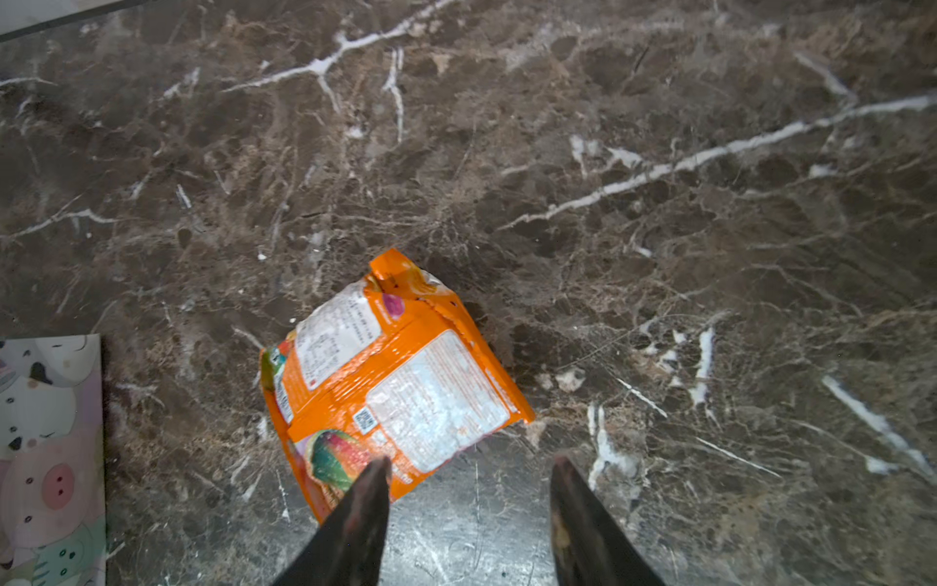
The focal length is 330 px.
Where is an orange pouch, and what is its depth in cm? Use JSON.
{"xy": [385, 377], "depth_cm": 18.6}
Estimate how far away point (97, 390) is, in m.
0.281
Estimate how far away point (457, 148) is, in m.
0.226
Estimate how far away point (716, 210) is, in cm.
18.5
